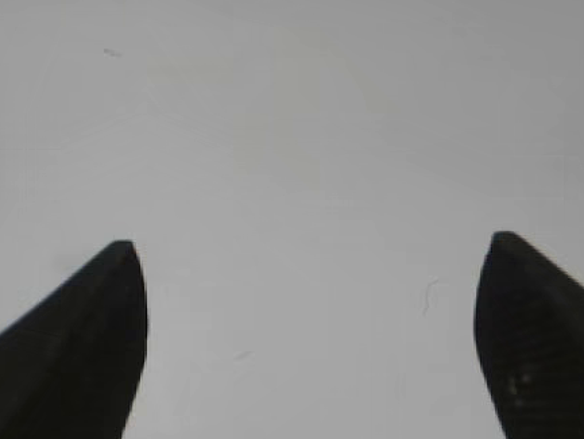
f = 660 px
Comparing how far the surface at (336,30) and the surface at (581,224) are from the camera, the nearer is the surface at (581,224).
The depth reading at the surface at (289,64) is 43 centimeters.
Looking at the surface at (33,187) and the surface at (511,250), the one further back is the surface at (33,187).
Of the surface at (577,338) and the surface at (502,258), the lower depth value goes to the surface at (577,338).
